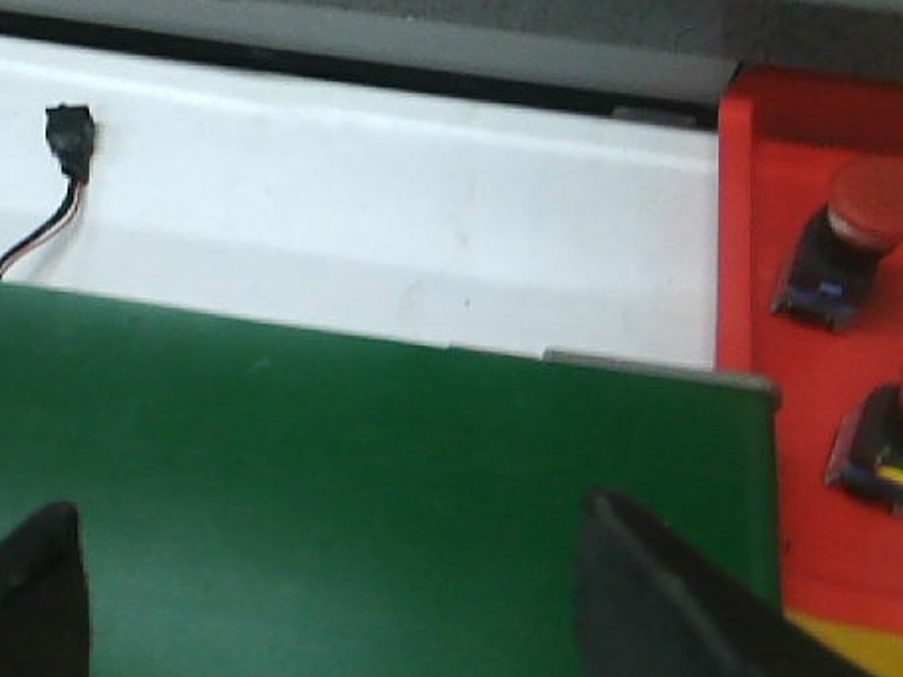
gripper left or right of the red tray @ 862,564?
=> left
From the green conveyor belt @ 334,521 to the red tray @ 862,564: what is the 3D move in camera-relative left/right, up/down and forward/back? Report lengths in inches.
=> 7.7 inches to the right / 1.1 inches down / 2.1 inches forward
